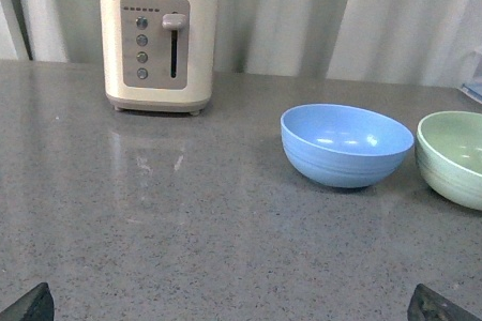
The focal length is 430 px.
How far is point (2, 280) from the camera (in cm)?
30.8
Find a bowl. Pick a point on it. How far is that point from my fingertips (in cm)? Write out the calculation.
Where the fingertips would meet: pixel (224, 299), depth ≈ 10.2 cm
Bowl: pixel (321, 149), depth ≈ 39.2 cm
Ahead = object depth - fingertip depth = 39.2 - 10.2 = 29.0 cm
Right of the fingertips ≈ 11.5 cm
Down from the fingertips ≈ -7.7 cm
Total distance = sqrt(ahead^2 + right^2 + down^2) = sqrt(29.0^2 + 11.5^2 + (-7.7)^2) = 32.1 cm
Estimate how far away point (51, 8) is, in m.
0.76
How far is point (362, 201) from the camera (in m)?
0.42
